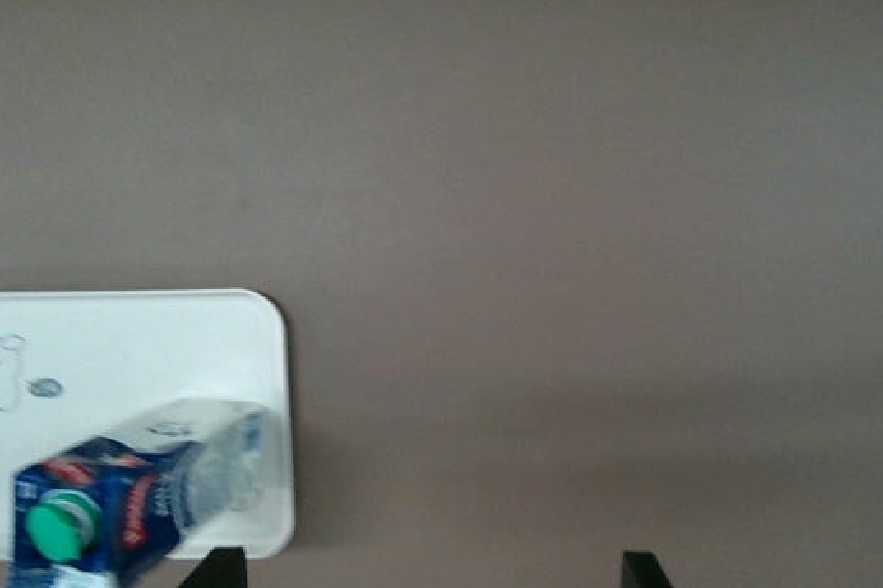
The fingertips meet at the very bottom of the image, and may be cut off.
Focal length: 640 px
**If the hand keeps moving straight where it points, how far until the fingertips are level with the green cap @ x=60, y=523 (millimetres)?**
roughly 148 mm

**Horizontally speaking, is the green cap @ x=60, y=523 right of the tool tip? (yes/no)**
no

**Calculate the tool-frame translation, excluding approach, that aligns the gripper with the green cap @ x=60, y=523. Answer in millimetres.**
199 mm left / 51 mm down

